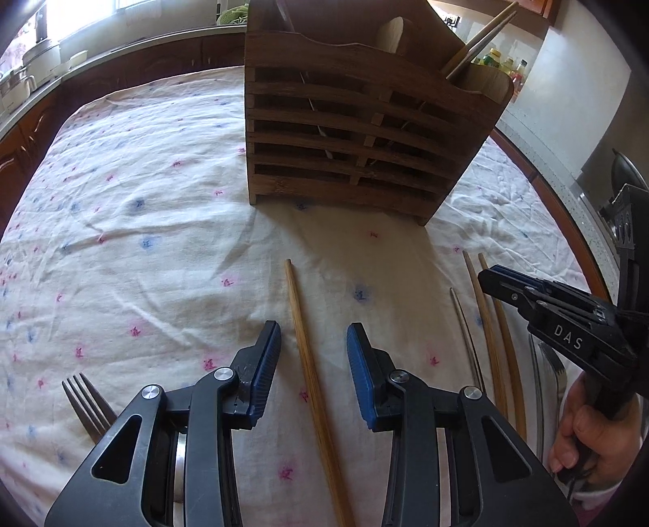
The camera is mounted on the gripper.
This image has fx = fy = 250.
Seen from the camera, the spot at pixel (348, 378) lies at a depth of 0.12 m.
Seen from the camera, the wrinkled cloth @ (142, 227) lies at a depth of 0.14 m.
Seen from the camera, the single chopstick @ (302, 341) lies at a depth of 0.12 m.
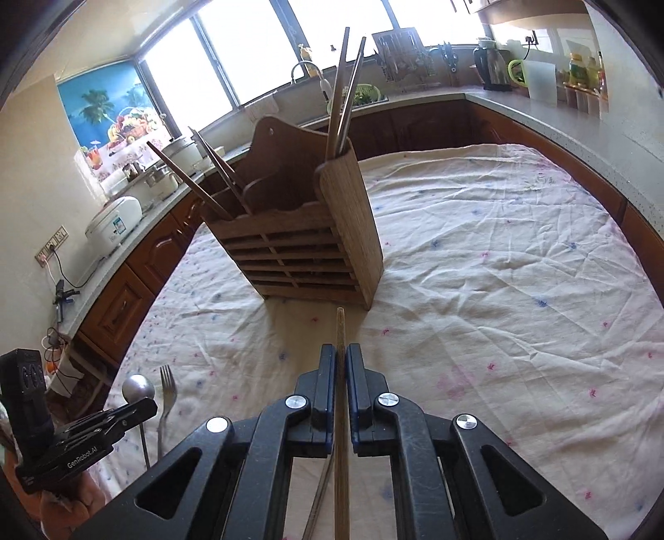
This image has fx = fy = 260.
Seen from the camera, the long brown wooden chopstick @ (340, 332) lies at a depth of 0.14 m.
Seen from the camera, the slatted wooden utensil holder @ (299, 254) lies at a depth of 0.21 m.
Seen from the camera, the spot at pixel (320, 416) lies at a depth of 0.07 m.
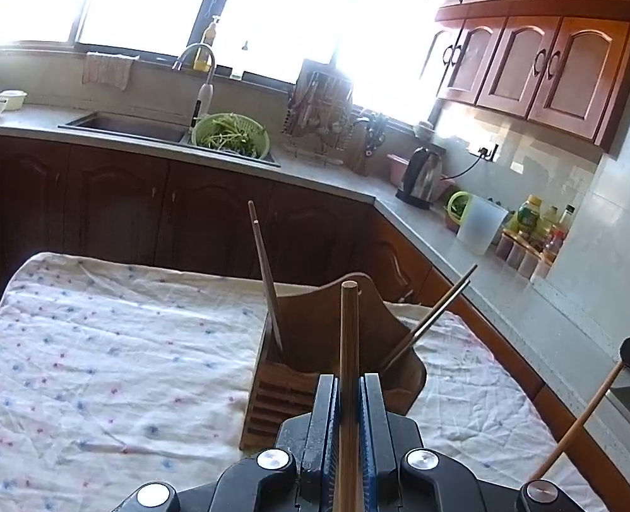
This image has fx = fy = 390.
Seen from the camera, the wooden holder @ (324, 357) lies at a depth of 0.36 m.
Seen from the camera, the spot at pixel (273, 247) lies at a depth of 1.37 m.
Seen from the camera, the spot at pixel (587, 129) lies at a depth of 0.83 m.
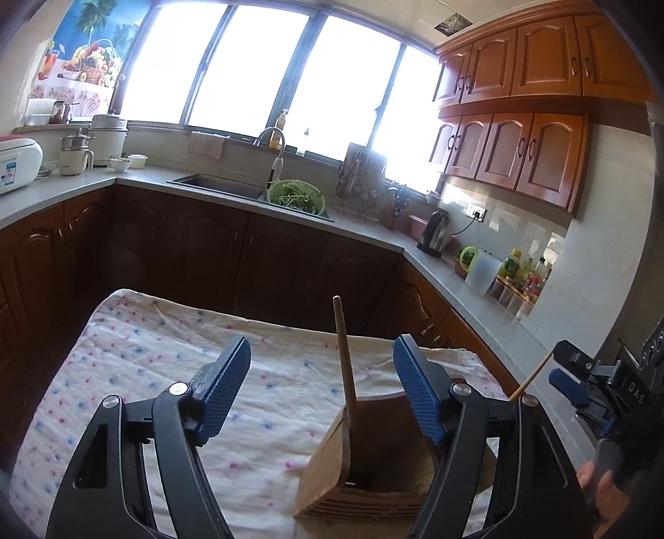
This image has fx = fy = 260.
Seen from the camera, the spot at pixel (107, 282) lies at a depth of 1.01 m.
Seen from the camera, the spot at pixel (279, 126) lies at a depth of 1.35 m.
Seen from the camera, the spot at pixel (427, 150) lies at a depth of 1.53 m.
